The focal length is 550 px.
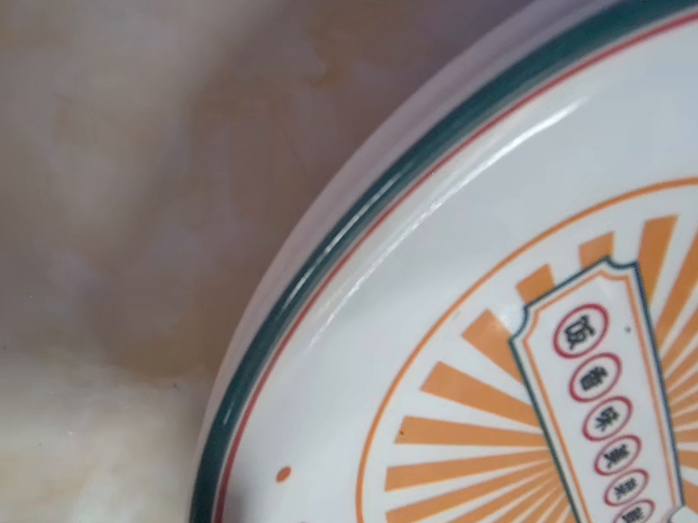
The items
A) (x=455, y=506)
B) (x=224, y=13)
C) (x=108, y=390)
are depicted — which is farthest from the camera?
(x=455, y=506)

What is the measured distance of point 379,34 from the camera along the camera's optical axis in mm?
89

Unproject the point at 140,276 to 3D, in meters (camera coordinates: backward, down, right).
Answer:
(-0.092, 0.002, -0.037)

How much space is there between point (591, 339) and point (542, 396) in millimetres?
15

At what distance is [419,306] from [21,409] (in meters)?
0.077

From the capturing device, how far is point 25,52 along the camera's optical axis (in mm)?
72

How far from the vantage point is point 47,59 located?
0.073 meters

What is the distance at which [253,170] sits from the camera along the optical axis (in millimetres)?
91

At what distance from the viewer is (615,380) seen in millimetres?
133

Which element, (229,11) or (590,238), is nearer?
(229,11)

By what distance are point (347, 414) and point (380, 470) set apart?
20 millimetres

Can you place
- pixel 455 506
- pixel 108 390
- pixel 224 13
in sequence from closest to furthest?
pixel 224 13, pixel 108 390, pixel 455 506

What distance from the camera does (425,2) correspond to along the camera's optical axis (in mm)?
90

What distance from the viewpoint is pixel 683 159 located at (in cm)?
10.7

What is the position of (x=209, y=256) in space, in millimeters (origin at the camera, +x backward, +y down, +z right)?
(-95, -1, -25)

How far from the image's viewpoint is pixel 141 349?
0.099 metres

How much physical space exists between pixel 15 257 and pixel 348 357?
2.36 inches

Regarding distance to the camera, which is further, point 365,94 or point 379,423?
point 379,423

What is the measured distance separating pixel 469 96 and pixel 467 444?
0.248ft

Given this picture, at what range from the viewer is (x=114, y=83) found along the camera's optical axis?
3.07 inches

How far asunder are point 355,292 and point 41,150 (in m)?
0.054

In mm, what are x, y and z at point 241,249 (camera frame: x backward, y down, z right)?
(-97, -2, -20)
